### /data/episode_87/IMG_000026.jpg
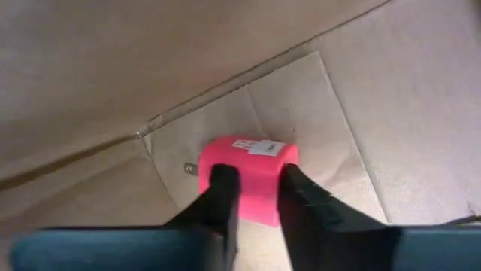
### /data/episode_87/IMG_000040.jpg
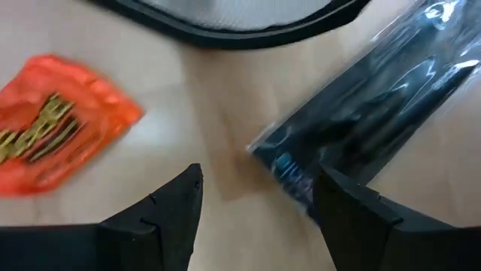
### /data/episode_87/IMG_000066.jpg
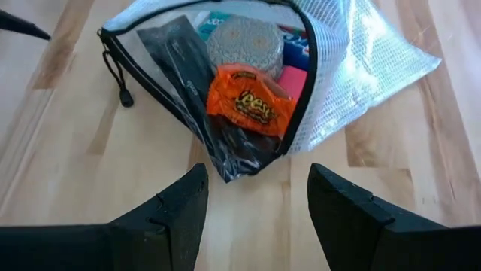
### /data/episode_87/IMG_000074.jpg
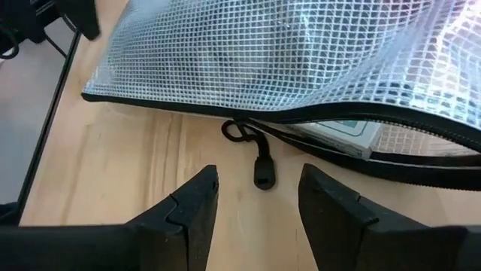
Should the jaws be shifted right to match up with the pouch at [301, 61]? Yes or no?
Yes
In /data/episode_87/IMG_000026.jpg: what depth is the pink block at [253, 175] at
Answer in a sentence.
The pink block at [253, 175] sits 10.5 centimeters from the camera.
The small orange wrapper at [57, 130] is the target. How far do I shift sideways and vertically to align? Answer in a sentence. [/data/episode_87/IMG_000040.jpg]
Aiming the tool tip at the small orange wrapper at [57, 130] without moving forward requires 9.9 centimeters left and 1.6 centimeters up.
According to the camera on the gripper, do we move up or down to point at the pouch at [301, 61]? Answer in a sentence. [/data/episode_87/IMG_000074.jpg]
To point right at the pouch at [301, 61], the image-frame shift for the gripper is up.
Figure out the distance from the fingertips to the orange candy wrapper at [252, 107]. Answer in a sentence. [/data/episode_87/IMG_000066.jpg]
The gap between the jaw tips and the orange candy wrapper at [252, 107] is about 8.4 centimeters.
